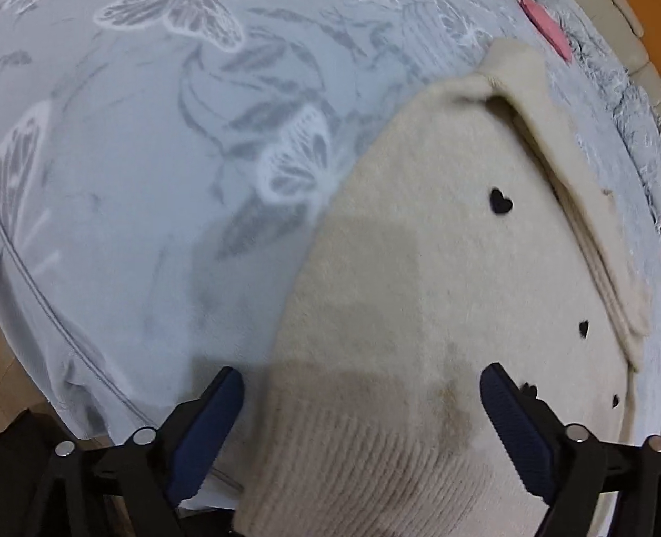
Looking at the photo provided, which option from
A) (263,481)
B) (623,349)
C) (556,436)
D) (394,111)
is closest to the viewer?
(556,436)

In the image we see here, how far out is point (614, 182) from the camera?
1.637 feet

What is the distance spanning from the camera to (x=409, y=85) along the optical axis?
0.19 meters

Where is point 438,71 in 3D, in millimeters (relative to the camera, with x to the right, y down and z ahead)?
(81, -157, 211)

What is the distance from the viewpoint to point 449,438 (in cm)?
13.3

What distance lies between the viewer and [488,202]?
0.18m

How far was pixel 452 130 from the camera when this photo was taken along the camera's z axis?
181mm

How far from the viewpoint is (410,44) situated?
0.20 m

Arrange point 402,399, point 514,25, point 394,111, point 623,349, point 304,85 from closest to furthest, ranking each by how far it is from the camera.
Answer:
point 402,399, point 304,85, point 394,111, point 623,349, point 514,25

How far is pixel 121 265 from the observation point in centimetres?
10.1

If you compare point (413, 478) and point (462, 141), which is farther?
point (462, 141)

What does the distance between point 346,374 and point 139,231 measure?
9.6 centimetres

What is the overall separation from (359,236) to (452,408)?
3.70 inches

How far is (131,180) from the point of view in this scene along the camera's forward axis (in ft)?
0.35

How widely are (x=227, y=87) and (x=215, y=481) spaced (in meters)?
0.17

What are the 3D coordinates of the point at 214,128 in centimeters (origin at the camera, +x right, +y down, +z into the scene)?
(-5.1, -6.0, 12.5)

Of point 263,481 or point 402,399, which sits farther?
point 402,399

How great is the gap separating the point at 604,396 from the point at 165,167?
0.43 metres

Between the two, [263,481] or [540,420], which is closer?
[540,420]

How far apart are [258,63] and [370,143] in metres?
0.07

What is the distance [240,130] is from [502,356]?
0.593 ft

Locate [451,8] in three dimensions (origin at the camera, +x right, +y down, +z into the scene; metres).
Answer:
(0.135, -0.315, 0.275)

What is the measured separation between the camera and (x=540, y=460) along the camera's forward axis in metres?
0.06
